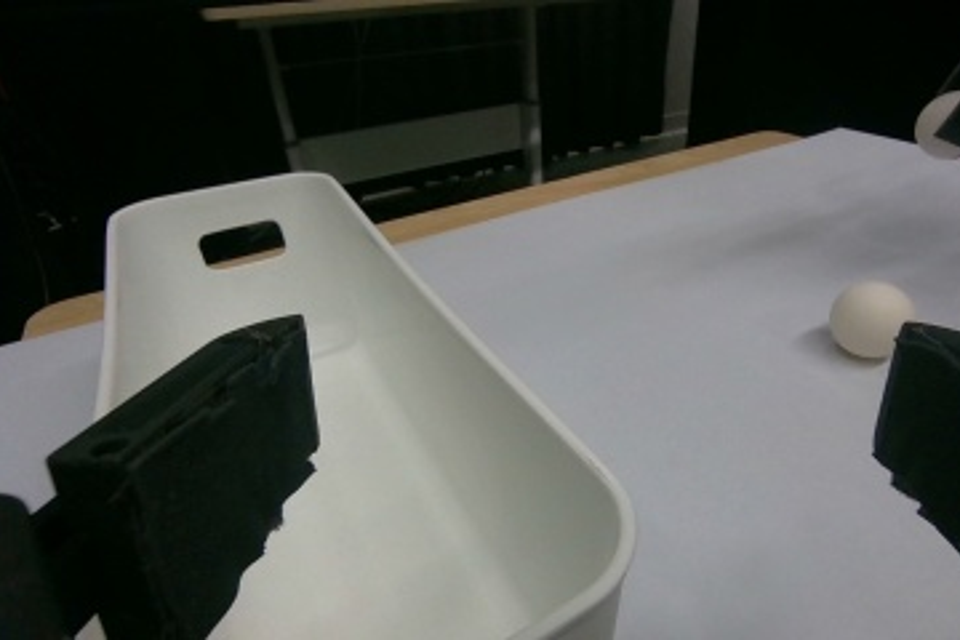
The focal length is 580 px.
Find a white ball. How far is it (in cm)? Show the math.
Position in the image: (873, 308)
Opposite edges: (846, 350), (889, 286)
Span in the image = sqrt((889 - 846)^2 + (350 - 286)^2) = 77 px
Real span ≈ 3.9 cm
Distance from the camera = focal length * real span / span in the image = 580 * 3.9 / 77 = 29.4 cm
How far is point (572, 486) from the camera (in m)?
0.136
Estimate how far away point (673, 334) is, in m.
0.338
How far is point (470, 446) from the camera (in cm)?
19.8
